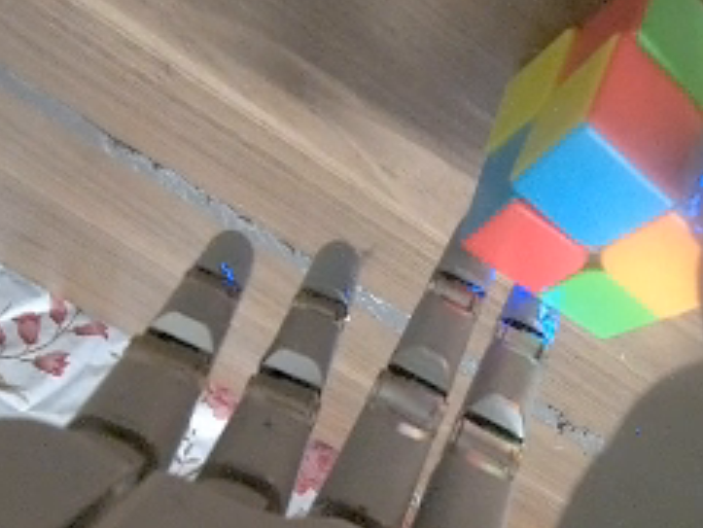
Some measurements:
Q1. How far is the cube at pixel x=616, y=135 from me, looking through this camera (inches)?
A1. 4.5 inches

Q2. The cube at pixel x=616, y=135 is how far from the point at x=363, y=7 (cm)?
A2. 9.4 centimeters

